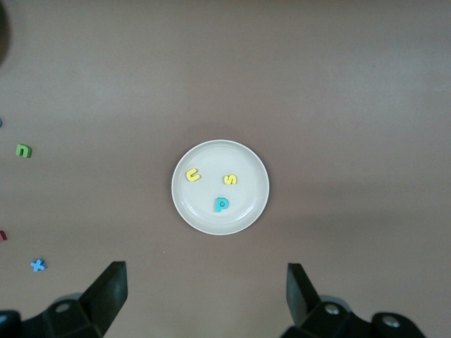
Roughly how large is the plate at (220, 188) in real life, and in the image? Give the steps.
Real size ≈ 19.8 cm
Edge pixels: (171, 187), (268, 187)
Size in the image = 268 - 171 = 97 px
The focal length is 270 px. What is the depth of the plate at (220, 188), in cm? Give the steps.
Depth = focal length × real size / size in the image = 270 × 19.8 / 97 = 55.1 cm
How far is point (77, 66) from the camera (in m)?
0.537
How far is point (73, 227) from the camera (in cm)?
58.7
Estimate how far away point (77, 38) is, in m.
0.529
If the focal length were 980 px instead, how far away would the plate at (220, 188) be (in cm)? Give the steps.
Depth = focal length × real size / size in the image = 980 × 19.8 / 97 = 200.0 cm
